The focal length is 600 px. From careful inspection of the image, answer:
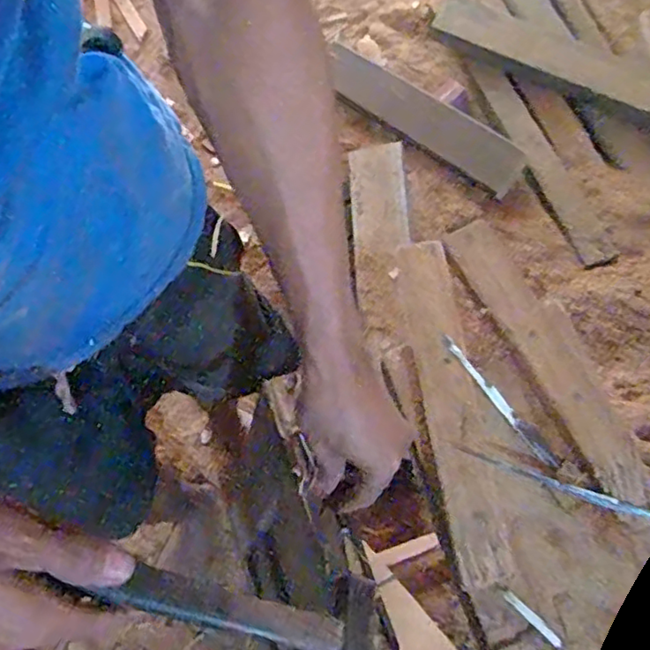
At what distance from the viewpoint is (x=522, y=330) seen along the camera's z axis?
437 mm

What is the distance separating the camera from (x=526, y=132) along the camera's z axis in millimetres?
1405

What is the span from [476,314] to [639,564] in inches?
7.87

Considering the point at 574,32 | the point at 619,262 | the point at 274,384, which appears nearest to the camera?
the point at 274,384

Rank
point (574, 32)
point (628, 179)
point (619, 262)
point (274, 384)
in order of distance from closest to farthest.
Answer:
point (274, 384), point (619, 262), point (628, 179), point (574, 32)

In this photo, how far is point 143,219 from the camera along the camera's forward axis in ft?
1.303

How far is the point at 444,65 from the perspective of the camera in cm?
151.3

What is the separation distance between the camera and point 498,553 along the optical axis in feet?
1.283

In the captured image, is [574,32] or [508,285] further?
[574,32]

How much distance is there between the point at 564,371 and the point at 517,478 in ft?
0.273

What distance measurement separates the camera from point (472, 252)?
45.5 cm

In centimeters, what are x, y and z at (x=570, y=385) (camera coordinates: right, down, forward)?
(17.4, 4.3, 42.5)

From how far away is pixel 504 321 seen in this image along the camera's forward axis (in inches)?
17.35

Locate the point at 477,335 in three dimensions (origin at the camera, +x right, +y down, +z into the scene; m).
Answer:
(0.114, 0.008, 0.446)

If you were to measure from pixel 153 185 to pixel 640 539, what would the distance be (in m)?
0.400

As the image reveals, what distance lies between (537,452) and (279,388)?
0.214 meters

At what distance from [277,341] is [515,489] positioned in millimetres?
225

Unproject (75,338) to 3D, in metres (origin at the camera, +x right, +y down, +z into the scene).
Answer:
(-0.174, 0.009, 0.420)

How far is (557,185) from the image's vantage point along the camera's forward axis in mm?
1347

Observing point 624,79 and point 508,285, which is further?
point 624,79

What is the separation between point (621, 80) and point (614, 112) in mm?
86

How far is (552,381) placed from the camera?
0.429m

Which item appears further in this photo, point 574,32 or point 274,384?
point 574,32
